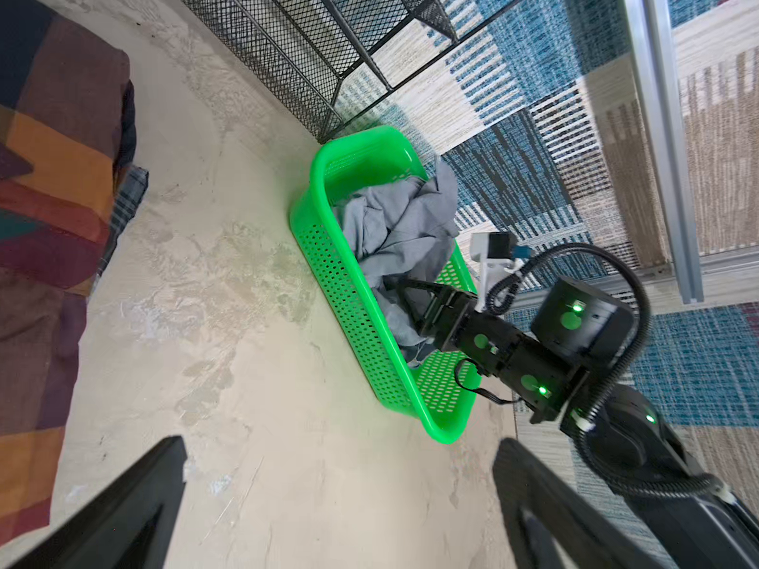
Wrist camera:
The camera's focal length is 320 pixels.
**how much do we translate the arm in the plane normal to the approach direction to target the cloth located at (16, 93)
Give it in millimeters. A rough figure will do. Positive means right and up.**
-168, 90

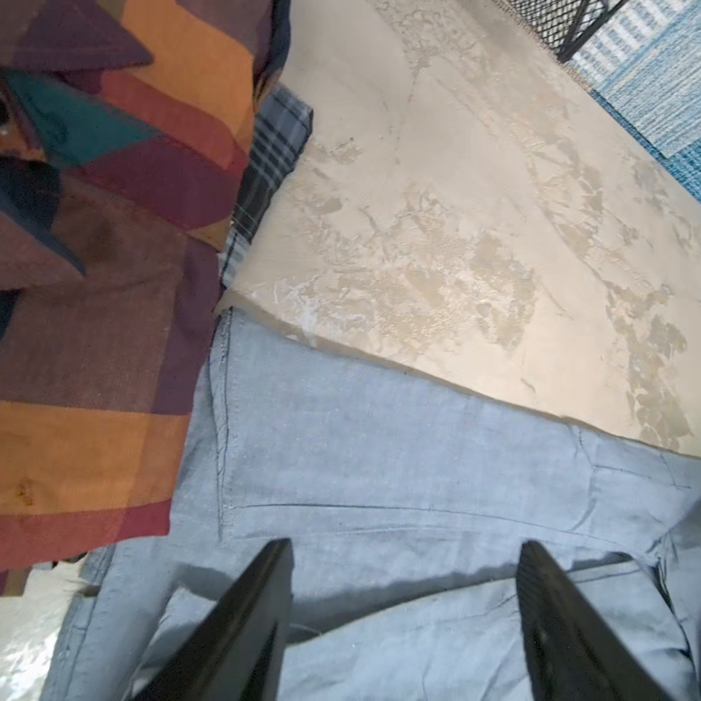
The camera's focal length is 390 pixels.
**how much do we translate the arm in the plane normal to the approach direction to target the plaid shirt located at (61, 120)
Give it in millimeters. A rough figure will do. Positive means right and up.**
-120, 90

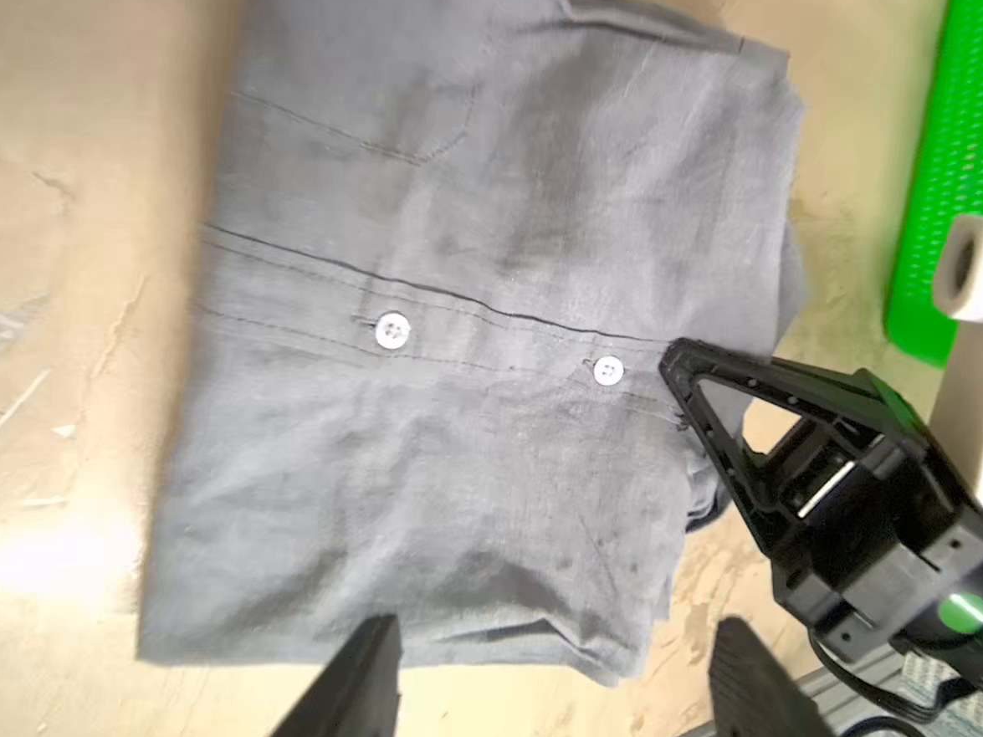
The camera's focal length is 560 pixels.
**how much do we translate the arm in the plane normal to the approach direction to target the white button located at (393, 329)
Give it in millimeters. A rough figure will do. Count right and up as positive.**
-52, 3

